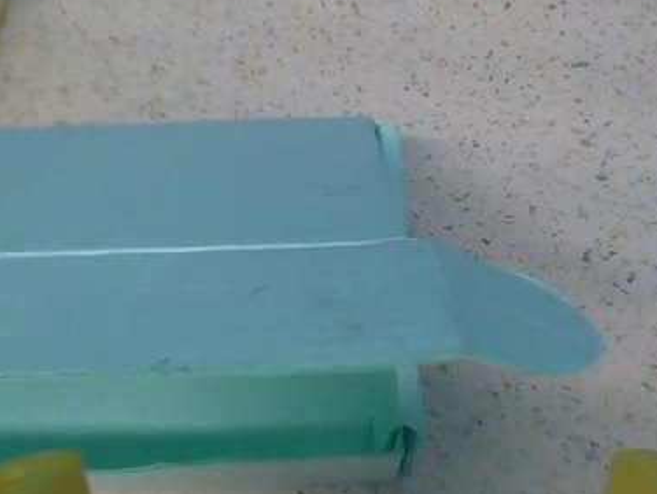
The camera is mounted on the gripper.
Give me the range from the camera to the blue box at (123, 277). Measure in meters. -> The camera is 0.117 meters from the blue box at (123, 277).
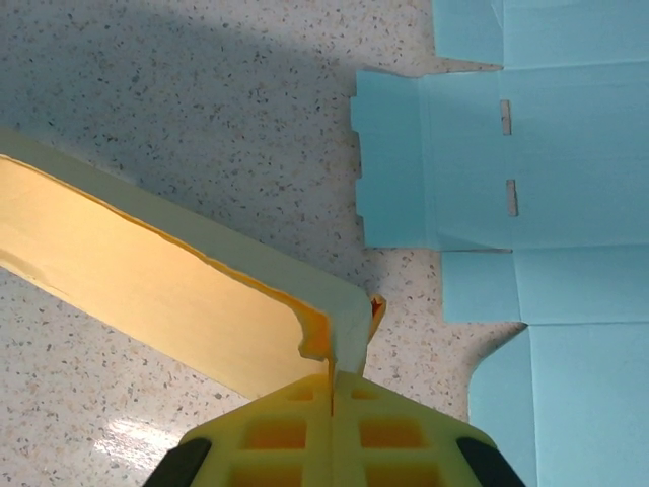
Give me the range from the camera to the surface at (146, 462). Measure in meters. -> The camera is 0.218 meters from the surface at (146, 462).
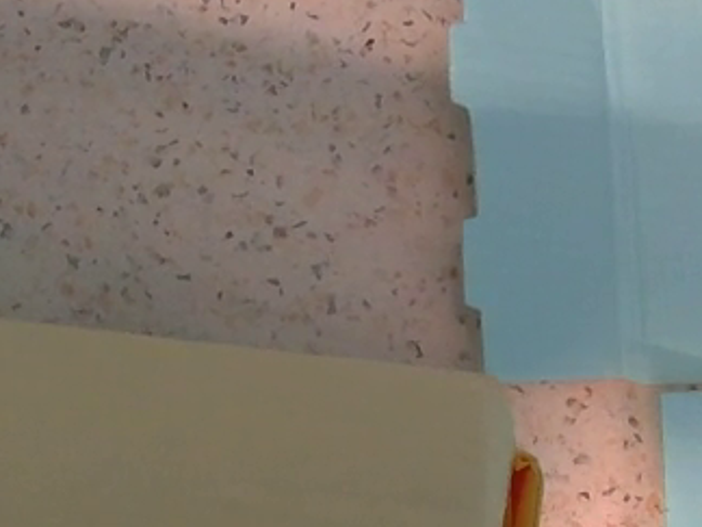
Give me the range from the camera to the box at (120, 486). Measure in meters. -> The camera is 0.080 meters from the box at (120, 486).
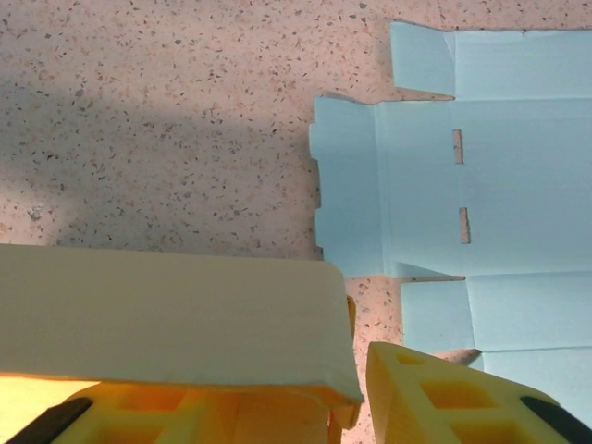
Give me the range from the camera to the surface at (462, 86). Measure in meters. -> The camera is 0.206 meters from the surface at (462, 86).
